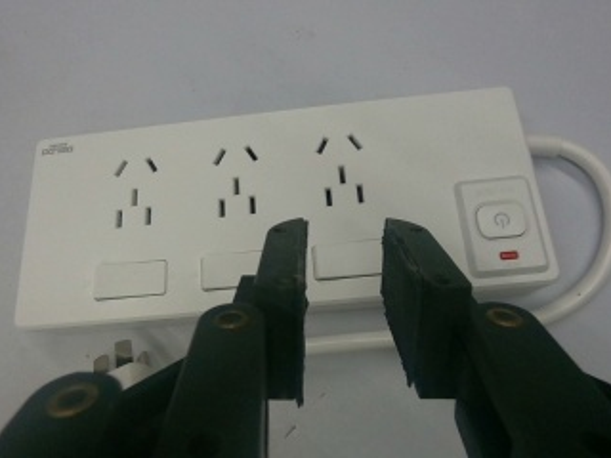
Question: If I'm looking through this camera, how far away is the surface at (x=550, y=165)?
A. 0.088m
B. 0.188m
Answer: B

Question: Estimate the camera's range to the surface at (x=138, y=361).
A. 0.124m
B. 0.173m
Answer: B

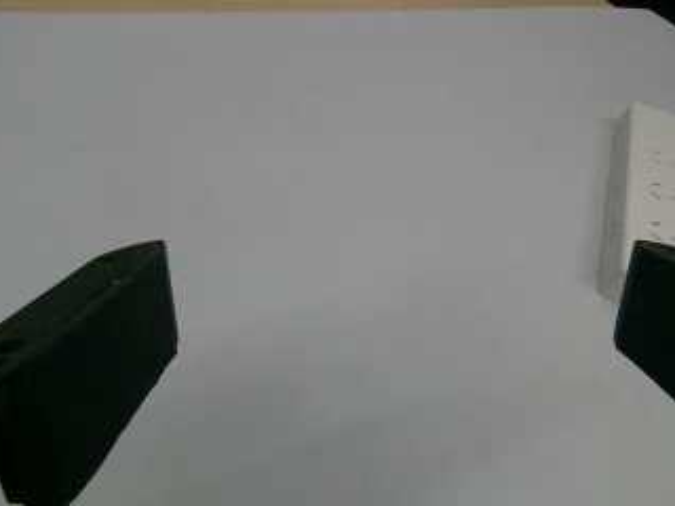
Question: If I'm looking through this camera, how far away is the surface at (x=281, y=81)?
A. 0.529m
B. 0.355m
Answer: B

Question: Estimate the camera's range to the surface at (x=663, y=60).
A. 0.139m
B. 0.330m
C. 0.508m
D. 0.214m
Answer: C

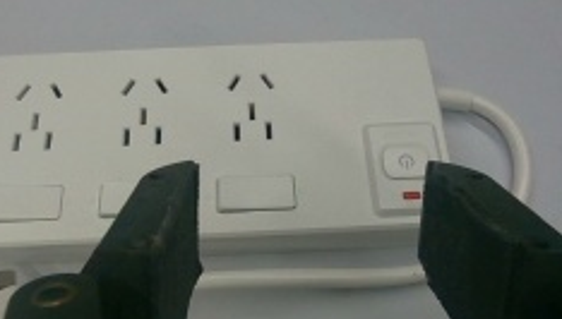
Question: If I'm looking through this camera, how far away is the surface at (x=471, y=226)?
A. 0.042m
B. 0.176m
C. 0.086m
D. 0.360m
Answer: C

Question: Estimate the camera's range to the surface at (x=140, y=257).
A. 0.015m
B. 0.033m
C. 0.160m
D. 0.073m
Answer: D

